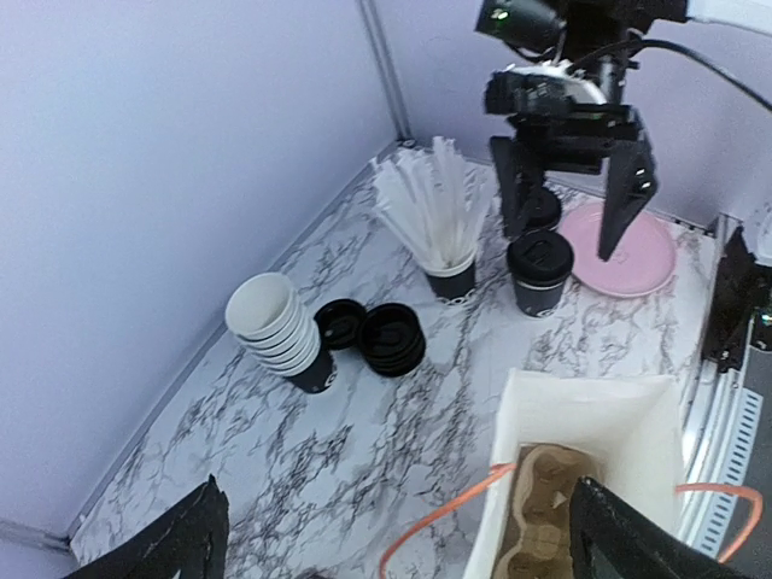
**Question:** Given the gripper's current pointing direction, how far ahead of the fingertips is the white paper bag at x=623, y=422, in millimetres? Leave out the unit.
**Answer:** 157

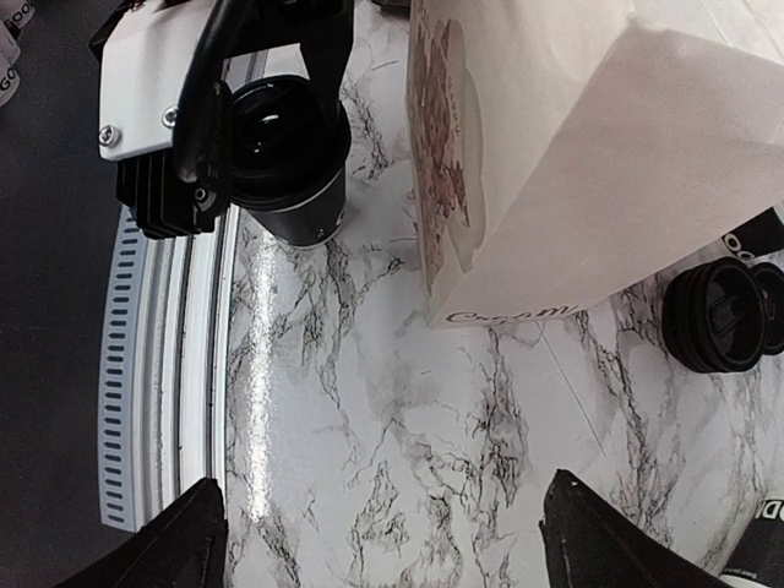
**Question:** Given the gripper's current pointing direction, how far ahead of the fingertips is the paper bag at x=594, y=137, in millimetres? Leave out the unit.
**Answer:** 22

